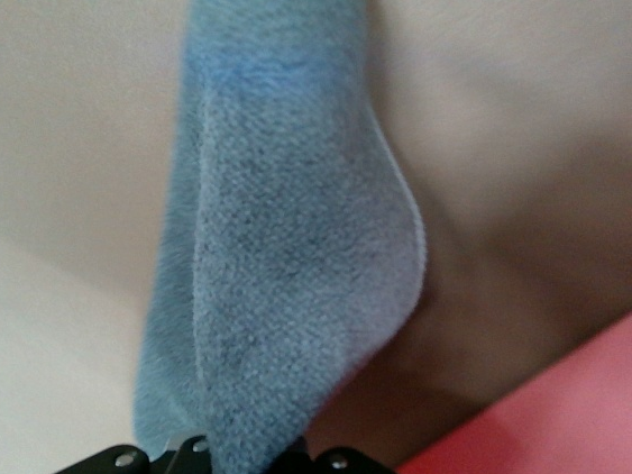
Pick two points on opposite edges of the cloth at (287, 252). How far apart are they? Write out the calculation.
Physical span: about 10.5 cm
Endpoints: (163, 235), (422, 271)
Span in the image = sqrt((422 - 163)^2 + (271 - 235)^2) = 261 px
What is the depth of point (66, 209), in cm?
19.8
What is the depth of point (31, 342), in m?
0.25
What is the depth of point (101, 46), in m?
0.16
